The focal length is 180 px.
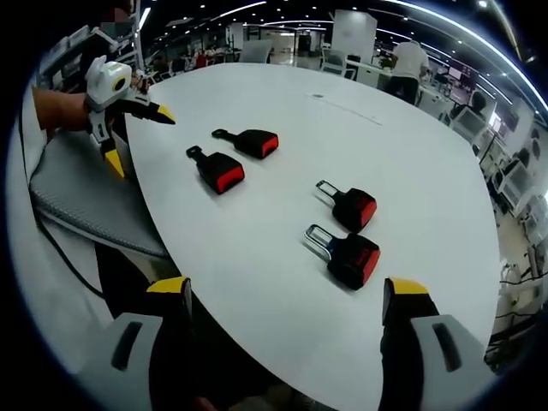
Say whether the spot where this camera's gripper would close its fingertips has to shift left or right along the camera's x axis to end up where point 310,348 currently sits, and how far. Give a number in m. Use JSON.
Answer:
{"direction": "right", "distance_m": 0.027}

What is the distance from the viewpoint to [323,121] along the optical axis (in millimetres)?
457

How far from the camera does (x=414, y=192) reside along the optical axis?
291 millimetres

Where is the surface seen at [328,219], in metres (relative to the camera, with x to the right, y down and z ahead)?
(0.068, 0.021, 0.240)

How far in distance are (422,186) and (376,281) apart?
0.27 metres

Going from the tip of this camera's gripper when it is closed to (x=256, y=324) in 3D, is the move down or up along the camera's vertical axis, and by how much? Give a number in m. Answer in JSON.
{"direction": "down", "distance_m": 0.058}

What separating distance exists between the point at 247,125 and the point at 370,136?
32.7 cm

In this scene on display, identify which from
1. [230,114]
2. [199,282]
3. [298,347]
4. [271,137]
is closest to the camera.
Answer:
[298,347]

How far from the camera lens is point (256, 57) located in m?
1.15

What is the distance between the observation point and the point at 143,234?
8.09 inches

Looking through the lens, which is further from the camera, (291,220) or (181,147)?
(181,147)

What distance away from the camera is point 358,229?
0.22 metres

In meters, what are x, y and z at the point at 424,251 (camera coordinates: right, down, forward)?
(0.224, 0.073, 0.205)

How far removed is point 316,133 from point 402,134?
34.8 centimetres

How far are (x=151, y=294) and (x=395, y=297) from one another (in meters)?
0.13

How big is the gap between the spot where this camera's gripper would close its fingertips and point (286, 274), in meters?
0.06

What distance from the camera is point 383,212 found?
251mm

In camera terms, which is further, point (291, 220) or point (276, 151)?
point (276, 151)

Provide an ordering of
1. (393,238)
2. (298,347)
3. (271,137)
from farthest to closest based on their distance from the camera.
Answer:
1. (271,137)
2. (393,238)
3. (298,347)

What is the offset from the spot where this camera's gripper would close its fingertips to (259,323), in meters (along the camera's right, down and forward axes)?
(-0.022, 0.056, 0.025)

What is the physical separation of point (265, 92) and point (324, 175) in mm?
487

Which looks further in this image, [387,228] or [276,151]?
[276,151]

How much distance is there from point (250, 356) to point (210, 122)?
48.6 centimetres

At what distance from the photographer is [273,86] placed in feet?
2.11

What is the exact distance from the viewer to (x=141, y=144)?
360mm

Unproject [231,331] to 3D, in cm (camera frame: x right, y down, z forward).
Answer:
(-4.6, 12.6, 14.2)

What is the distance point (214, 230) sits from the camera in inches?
8.64
